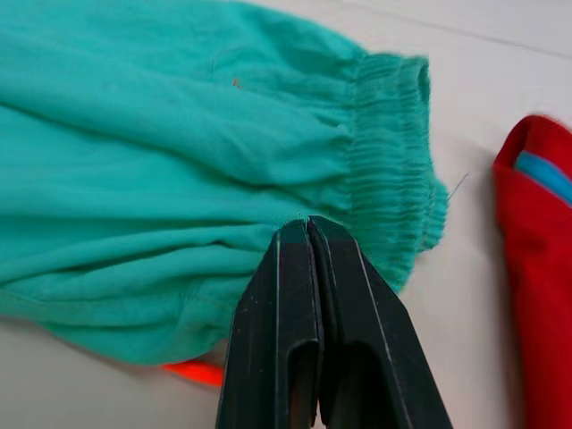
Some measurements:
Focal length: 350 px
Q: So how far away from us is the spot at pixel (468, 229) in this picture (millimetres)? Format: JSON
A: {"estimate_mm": 143}
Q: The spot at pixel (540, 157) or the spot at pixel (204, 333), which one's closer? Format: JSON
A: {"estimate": "spot at pixel (204, 333)"}
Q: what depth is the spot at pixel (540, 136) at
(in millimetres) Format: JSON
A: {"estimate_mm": 141}
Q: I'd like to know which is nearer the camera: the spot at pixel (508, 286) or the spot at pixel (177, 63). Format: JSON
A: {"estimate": "spot at pixel (508, 286)"}
